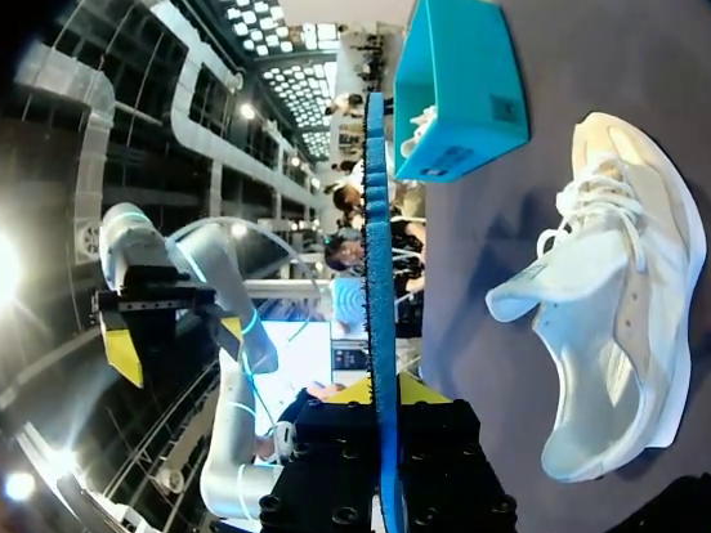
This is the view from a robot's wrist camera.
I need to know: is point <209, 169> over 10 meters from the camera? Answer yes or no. no
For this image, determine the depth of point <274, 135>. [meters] 7.50
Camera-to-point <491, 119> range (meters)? 0.28
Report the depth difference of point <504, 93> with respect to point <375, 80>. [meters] -5.49
